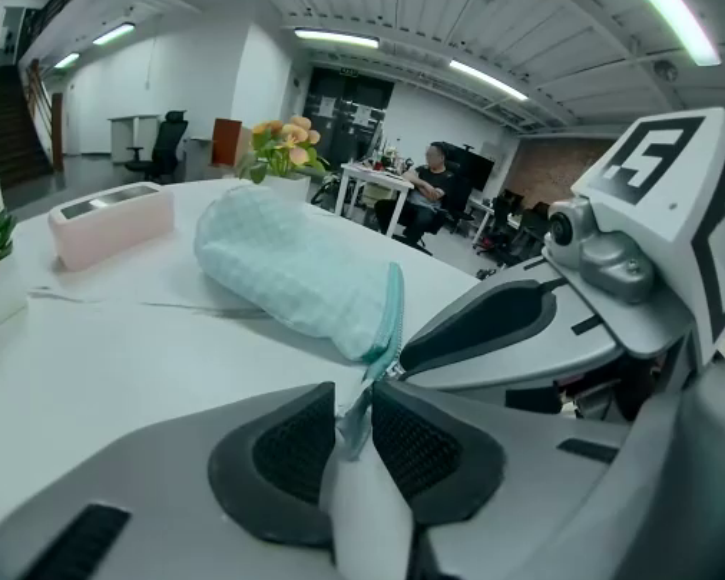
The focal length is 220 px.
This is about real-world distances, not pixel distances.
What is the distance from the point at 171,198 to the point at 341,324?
0.243 metres

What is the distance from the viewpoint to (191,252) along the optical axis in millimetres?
179

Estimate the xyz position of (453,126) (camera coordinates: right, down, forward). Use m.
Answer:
(1.947, -3.385, 3.672)

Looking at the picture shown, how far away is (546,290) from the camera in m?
0.098

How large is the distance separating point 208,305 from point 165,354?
0.159 feet

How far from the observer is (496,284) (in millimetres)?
126

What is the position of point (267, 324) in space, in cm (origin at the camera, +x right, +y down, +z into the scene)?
(-6.7, 2.5, 14.4)

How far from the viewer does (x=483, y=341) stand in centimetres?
12.5

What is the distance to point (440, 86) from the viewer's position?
310.8cm

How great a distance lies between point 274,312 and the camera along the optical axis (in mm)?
135

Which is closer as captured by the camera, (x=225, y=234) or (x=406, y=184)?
(x=225, y=234)

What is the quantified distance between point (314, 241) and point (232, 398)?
153 mm

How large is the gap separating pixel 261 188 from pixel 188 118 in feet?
12.196

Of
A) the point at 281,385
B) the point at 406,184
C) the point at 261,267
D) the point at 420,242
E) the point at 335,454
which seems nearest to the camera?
the point at 335,454

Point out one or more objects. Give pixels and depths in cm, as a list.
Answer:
- pale green checked pouch (300, 275): 15.0 cm

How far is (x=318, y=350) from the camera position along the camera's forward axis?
140 mm

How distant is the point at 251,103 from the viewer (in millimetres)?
2290

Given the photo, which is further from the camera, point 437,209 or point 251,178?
point 437,209
